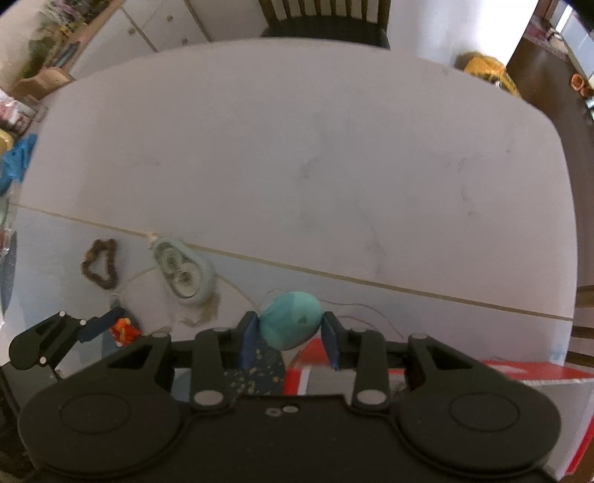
please estimate depth for the point at 504,245
Use meters. Just the number.
=> 0.198
For the point at 453,240 and the point at 368,87, which is farther from the camera?
=> point at 368,87
I want to know how far the point at 332,206 is from the camera. Use meters. Just the number.
=> 0.229
Determine whether the point at 136,135 is positioned at a distance of less than 0.5 m from the camera.
=> yes
Is the camera more than 0.5 m away from the point at 359,223?
=> no
